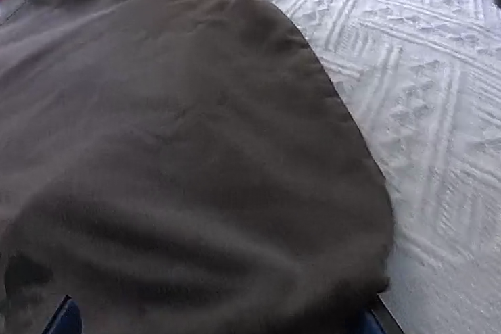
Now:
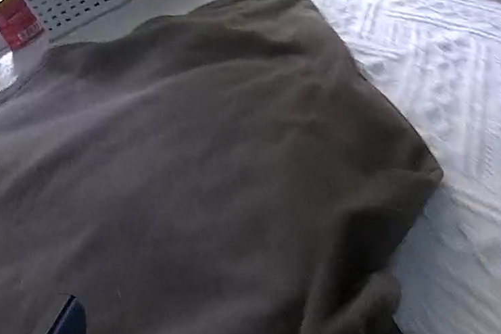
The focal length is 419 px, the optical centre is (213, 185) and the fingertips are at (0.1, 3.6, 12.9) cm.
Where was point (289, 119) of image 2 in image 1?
[202, 18]
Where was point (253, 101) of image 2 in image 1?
[180, 11]
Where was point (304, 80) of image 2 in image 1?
out of view
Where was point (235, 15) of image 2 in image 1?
out of view
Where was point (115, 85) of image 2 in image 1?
[85, 10]
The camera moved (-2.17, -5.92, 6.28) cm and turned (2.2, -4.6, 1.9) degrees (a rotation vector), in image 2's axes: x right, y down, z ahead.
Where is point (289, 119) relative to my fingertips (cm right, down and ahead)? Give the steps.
In image 1: (202, 18)
Lens distortion: too large to triangulate
Estimated depth ≈ 16.2 cm
Right of the camera = (x − centre x) × depth ÷ focal length = (289 − 213) × 16.2 ÷ 419 = 2.9 cm
Down from the camera = (y − centre y) × depth ÷ focal length = (119 − 185) × 16.2 ÷ 419 = -2.6 cm
Offset = (right, down, depth) − fingertips = (2.9, -2.6, 16.2) − (0.1, 3.6, 12.9) = (2.8, -6.2, 3.3) cm
Between the fingers? no
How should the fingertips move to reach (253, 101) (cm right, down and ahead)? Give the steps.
In image 1: (180, 11)
Lens distortion: too large to triangulate
Estimated depth ≈ 17.6 cm
Right of the camera = (x − centre x) × depth ÷ focal length = (253 − 213) × 17.6 ÷ 419 = 1.7 cm
Down from the camera = (y − centre y) × depth ÷ focal length = (101 − 185) × 17.6 ÷ 419 = -3.5 cm
Offset = (right, down, depth) − fingertips = (1.7, -3.5, 17.6) − (0.1, 3.6, 12.9) = (1.6, -7.1, 4.7) cm
Between the fingers? no
